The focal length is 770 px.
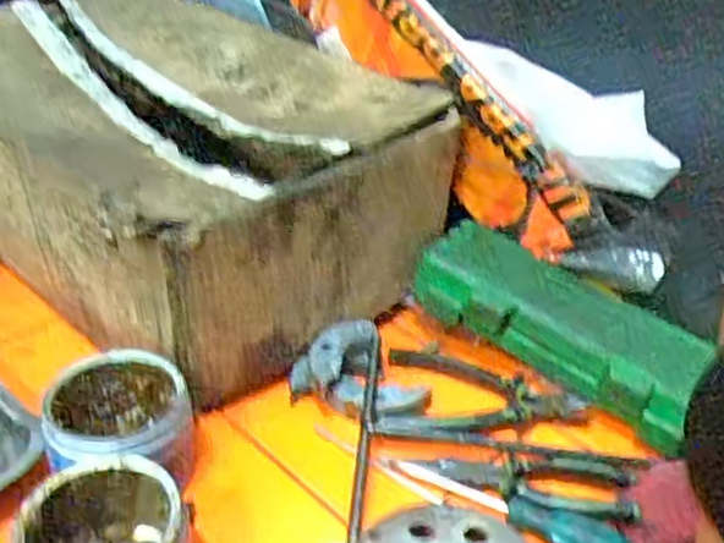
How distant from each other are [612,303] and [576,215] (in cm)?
8.4

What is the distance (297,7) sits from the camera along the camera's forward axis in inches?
36.79

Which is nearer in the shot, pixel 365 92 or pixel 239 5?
pixel 365 92

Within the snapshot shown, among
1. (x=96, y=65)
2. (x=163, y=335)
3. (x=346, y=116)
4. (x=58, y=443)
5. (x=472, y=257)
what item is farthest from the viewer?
(x=96, y=65)

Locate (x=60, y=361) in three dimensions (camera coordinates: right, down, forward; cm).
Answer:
(-27.6, 8.2, 70.8)

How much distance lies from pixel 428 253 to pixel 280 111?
0.746ft

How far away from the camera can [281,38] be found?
0.86 meters

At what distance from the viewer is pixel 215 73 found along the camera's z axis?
0.86 meters

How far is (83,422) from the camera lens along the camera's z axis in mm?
605

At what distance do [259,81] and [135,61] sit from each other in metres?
0.16

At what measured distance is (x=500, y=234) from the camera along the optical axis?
0.76m

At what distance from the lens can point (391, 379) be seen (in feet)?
2.18

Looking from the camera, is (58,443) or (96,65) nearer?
(58,443)

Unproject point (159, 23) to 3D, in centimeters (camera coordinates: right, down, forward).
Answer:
(-24.9, -30.4, 94.8)

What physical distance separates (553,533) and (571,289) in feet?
0.74

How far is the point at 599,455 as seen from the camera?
0.61 meters

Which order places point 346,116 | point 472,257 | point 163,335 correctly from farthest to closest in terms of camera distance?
point 346,116
point 472,257
point 163,335

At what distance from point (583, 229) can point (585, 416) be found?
6.60 inches

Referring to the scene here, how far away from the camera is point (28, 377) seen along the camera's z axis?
2.275 feet

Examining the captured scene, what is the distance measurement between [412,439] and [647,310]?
0.801 ft

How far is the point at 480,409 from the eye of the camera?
0.65 meters

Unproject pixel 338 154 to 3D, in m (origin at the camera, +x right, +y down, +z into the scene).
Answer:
(-0.021, -0.103, 0.683)

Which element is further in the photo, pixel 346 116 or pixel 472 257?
pixel 346 116
